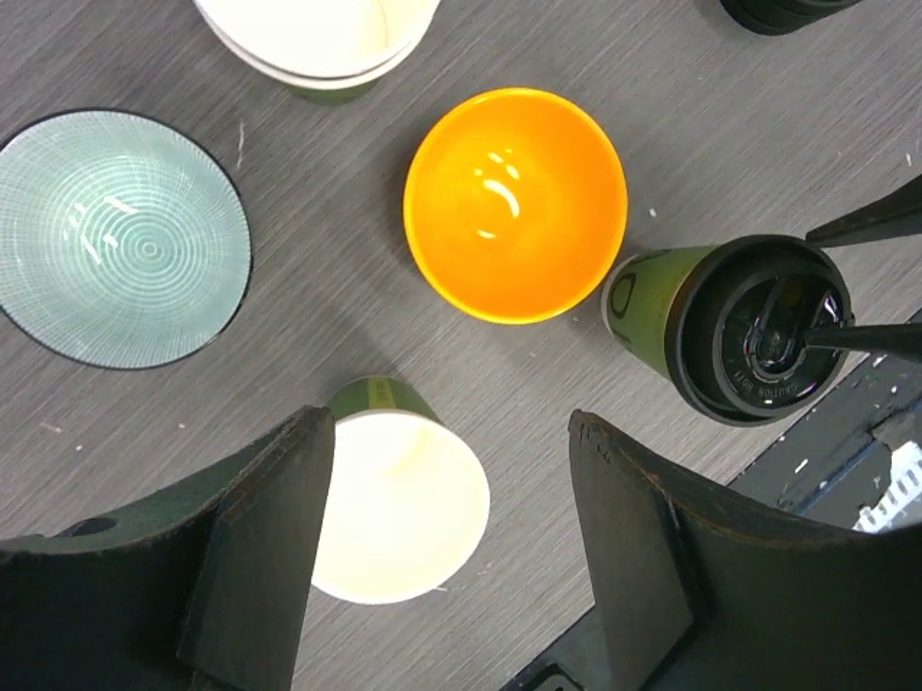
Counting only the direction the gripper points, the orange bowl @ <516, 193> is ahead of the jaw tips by 179 millimeters.
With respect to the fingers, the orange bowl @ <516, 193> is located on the right.
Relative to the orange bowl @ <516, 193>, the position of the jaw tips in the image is lower.
